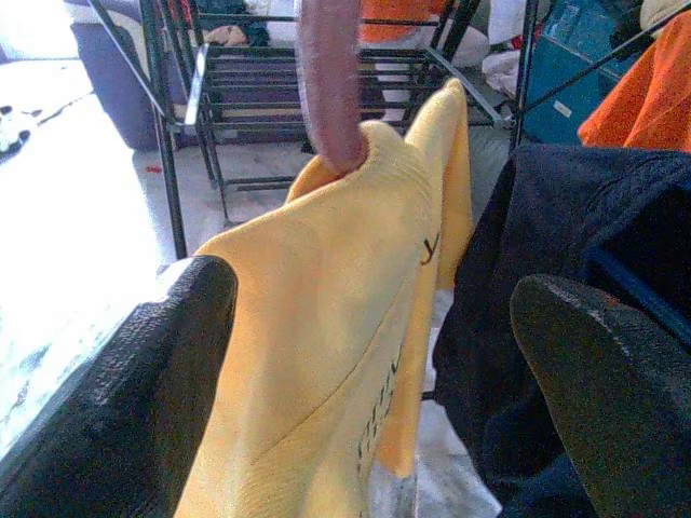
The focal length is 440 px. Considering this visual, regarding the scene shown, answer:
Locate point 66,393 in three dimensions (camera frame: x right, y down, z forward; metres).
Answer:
(-0.037, 0.018, 0.058)

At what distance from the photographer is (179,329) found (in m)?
0.069

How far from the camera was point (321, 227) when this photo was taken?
0.127 m

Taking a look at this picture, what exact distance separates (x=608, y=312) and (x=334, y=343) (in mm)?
78

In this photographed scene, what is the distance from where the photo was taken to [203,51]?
82.6cm

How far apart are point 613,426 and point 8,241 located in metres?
1.305

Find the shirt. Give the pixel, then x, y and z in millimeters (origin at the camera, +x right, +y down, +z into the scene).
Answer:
(323,324), at (-7, 20, 130)

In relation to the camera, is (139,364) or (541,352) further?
(541,352)

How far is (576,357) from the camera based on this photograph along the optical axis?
0.261 ft

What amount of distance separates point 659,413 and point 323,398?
8.8 centimetres

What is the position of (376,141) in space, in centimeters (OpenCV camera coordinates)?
(0.9, -3.6, 13.6)

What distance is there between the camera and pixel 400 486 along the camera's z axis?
745mm

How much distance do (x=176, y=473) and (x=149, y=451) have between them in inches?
0.47

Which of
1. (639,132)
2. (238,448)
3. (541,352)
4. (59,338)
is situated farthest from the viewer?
(59,338)

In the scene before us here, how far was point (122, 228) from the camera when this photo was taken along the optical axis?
1116mm

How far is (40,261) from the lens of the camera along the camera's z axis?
1.017m

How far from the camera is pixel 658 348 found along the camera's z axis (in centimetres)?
6.8

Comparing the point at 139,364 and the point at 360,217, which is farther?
the point at 360,217
